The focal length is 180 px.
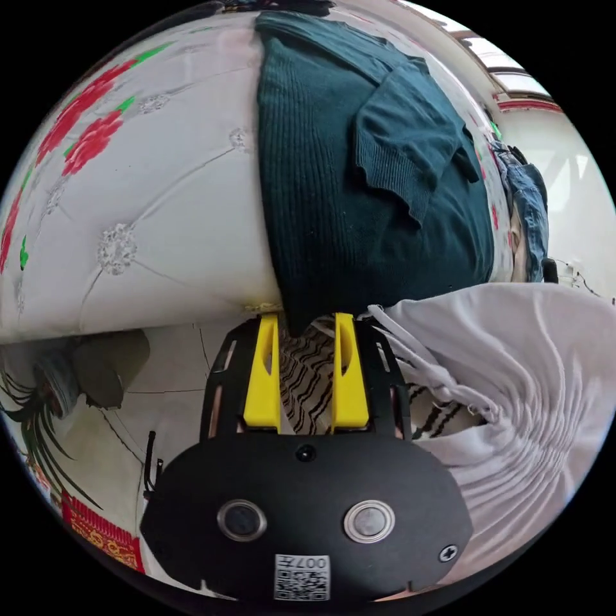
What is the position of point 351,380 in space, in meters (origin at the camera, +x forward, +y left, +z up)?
(0.075, -0.018, -0.030)

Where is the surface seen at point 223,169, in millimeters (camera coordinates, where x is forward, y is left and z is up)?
(79, 51, 85)

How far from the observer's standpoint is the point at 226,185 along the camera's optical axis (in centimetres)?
8.3

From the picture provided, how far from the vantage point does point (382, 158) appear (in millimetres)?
101

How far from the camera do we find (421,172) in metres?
0.117

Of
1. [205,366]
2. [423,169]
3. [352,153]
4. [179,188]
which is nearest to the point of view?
[179,188]

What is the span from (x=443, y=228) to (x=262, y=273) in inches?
7.29

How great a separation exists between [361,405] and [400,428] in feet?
0.065

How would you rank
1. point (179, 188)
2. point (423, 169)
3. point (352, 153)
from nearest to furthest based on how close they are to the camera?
point (179, 188)
point (352, 153)
point (423, 169)

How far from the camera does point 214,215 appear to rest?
0.085 metres

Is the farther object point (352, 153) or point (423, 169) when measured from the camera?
point (423, 169)

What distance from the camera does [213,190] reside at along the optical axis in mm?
80

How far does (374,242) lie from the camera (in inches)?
4.68

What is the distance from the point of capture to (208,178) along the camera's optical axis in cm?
7.8

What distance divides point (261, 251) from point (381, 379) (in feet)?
0.309

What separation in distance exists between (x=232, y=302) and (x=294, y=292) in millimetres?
42

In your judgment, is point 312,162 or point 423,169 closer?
point 312,162

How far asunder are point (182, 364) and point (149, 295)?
91.0 cm

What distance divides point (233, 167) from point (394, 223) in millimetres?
121

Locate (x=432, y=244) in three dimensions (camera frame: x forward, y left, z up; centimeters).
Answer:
(14.4, -12.0, 6.6)

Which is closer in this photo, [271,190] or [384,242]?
[271,190]

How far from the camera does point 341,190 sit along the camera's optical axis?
3.90 inches

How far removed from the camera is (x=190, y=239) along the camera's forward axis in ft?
0.272
